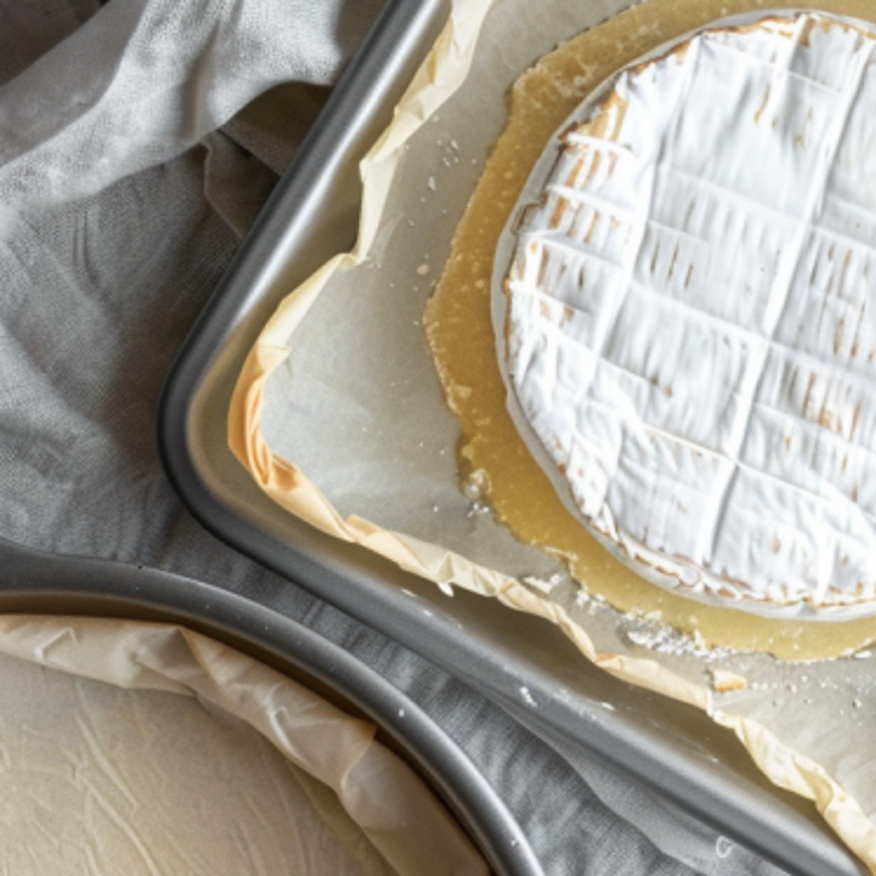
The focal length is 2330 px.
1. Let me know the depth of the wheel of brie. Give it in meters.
0.512m
